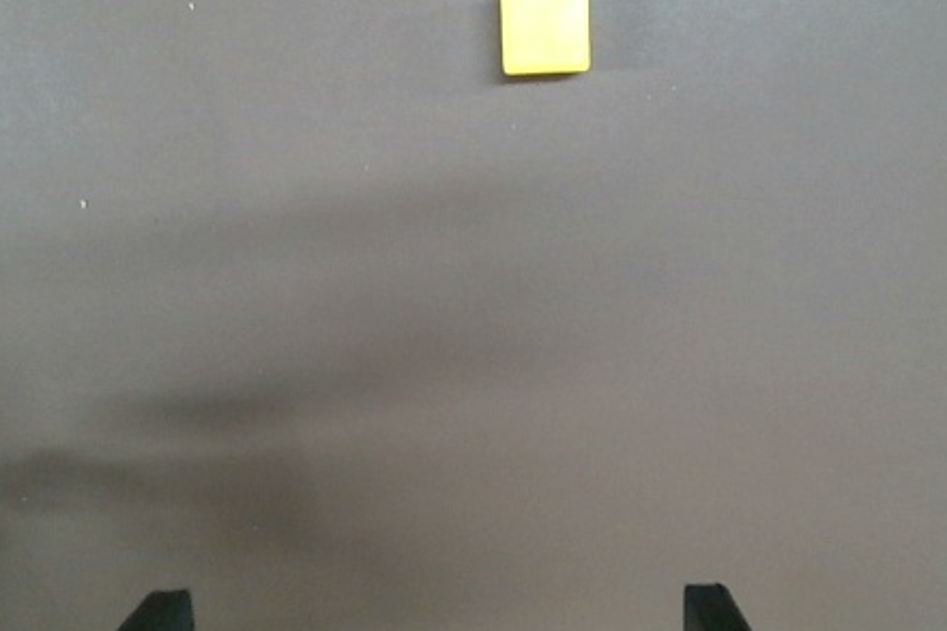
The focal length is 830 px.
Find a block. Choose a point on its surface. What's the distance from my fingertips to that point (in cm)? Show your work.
Where the fingertips would meet: at (440, 599), depth ≈ 16.4 cm
Block: at (548, 28), depth ≈ 49.0 cm
Ahead = object depth - fingertip depth = 49.0 - 16.4 = 32.6 cm
Right of the fingertips ≈ 4.2 cm
Down from the fingertips ≈ -21.8 cm
Straight-line distance = √(ahead² + right² + down²) = √(32.6² + 4.2² + (-21.8)²) = 39.4 cm
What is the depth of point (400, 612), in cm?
64.3
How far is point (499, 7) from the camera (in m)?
0.522
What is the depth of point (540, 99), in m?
0.536
